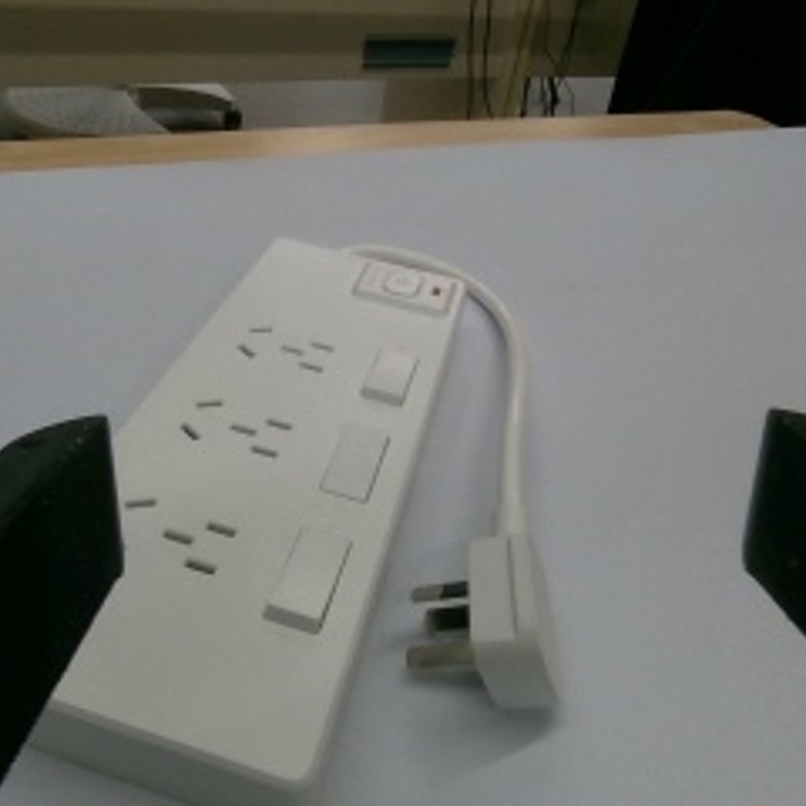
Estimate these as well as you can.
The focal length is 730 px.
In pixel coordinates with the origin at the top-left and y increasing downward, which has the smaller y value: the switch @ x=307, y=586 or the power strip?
The power strip.
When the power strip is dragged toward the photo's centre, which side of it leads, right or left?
Right.
